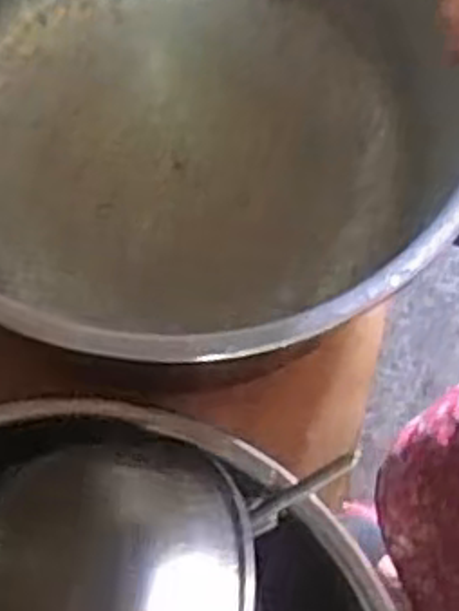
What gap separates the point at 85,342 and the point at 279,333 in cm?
7.0

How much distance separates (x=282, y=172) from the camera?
1.848 feet

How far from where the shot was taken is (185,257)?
0.546 m

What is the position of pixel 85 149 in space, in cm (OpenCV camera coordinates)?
(-7.6, -8.2, 55.4)

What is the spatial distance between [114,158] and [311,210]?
0.354ft

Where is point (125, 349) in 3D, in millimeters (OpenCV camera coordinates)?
(-38, 16, 373)

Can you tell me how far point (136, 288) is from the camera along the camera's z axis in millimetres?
536

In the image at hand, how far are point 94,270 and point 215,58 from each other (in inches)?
5.46

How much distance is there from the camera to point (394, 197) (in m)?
0.545

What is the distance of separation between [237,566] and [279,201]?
26.6 centimetres

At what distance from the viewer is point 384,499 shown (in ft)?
2.573

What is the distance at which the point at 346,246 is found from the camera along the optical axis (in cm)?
54.4

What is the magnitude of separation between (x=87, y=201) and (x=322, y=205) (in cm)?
12.3

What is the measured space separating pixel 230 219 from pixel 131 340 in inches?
7.67

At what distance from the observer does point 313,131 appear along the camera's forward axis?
56.6 centimetres

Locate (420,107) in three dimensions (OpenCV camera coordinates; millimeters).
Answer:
(98, -101, 554)

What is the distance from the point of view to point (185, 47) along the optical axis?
0.580m

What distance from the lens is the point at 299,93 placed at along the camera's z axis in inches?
22.51
